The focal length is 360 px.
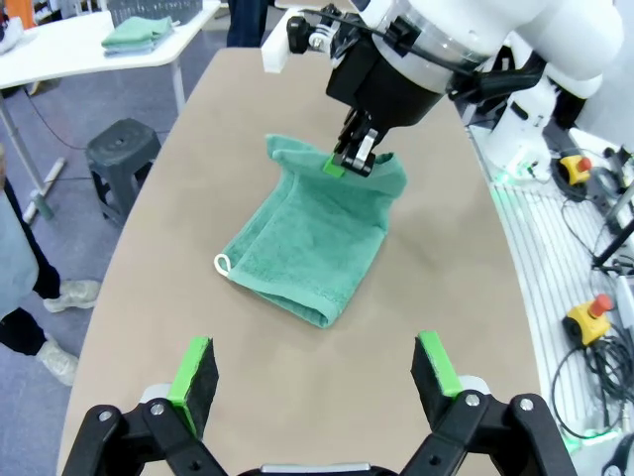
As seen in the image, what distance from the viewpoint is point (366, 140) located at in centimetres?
30.0

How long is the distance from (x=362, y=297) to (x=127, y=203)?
4.256ft

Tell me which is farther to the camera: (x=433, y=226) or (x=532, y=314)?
(x=532, y=314)

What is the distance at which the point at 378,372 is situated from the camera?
1.291ft

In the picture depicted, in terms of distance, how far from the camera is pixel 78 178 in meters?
1.67

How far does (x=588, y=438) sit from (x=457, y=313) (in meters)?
0.38

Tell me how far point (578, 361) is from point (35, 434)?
5.637ft

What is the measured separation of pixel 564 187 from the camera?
83.7cm

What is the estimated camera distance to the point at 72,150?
1794 mm

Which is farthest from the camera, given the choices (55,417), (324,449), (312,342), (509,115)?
(55,417)

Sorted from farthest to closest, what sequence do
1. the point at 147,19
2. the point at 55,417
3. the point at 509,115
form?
the point at 55,417, the point at 147,19, the point at 509,115

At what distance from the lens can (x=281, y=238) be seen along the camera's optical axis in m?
0.48

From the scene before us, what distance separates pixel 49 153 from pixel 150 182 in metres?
1.94

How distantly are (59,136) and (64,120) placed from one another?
188 mm

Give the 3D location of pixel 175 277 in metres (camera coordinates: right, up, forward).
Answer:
(-0.180, -0.041, 0.440)

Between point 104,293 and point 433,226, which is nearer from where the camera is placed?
point 104,293

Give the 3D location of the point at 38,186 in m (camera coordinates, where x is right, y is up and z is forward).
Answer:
(-1.490, 0.313, 1.507)

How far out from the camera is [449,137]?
68.2 cm

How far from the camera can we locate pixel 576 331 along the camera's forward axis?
1.839ft

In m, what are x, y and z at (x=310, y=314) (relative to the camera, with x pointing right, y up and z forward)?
(-0.005, -0.084, 0.425)

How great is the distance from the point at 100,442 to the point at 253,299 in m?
0.36

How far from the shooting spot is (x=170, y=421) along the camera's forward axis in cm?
8.3
